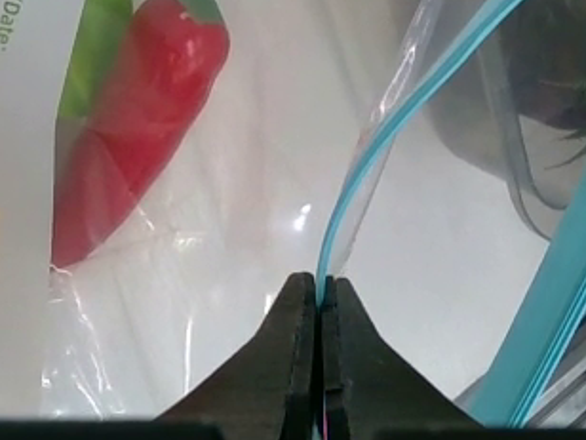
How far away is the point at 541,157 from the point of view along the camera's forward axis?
0.291 metres

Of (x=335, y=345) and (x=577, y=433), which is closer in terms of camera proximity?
(x=577, y=433)

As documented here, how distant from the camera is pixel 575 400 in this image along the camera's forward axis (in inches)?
18.64

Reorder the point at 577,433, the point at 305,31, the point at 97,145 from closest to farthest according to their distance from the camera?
the point at 577,433 → the point at 97,145 → the point at 305,31

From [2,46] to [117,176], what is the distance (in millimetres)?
57

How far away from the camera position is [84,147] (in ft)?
0.845

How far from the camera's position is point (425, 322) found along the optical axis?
39.6 cm

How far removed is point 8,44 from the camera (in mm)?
228

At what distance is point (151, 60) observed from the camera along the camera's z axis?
250mm

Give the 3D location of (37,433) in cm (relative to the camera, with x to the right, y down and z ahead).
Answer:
(-1.1, 1.0, 3.4)

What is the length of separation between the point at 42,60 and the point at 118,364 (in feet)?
0.453

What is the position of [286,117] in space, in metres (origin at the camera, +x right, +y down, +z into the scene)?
(-0.003, -0.045, 0.327)

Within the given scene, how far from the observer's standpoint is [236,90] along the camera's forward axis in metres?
0.312

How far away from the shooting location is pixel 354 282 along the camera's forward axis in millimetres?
366

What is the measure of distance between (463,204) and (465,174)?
0.65 inches

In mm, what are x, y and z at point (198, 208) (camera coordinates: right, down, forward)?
(-39, -5, 317)

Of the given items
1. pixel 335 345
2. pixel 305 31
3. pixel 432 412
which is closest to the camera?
pixel 432 412

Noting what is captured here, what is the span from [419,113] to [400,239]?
0.209ft

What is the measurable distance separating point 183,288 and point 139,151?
8.2cm

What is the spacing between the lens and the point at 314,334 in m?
0.112

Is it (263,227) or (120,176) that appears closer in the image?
(120,176)

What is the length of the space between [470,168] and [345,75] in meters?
0.094
